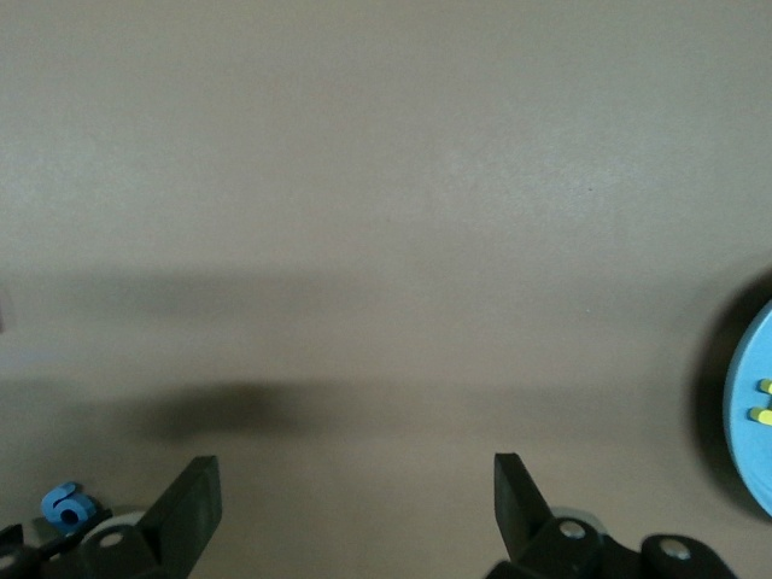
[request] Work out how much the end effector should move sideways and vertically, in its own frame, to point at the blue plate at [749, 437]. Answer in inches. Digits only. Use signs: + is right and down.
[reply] [+10, +2]
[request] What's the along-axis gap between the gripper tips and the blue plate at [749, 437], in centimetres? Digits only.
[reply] 14
